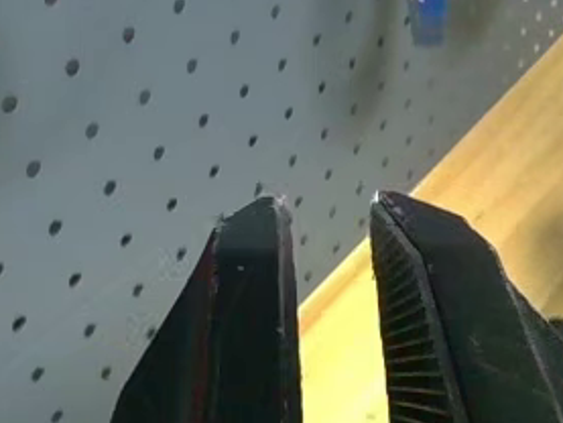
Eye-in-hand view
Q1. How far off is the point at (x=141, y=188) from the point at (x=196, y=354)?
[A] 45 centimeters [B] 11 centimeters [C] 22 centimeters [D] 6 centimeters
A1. [C]

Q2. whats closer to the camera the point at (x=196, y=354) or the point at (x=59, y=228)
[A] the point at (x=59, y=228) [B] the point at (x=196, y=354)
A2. [B]

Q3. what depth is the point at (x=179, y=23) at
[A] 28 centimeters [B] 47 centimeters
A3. [A]

